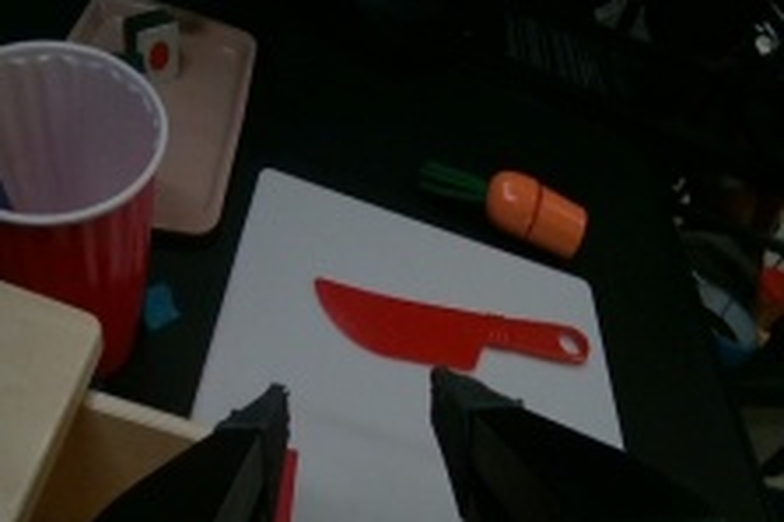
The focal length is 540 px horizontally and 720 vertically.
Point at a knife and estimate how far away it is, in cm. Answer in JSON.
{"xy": [379, 324], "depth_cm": 30.8}
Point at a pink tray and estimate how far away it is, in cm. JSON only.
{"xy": [208, 103], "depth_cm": 38.2}
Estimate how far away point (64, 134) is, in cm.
24.5
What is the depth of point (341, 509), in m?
0.247
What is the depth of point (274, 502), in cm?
12.7
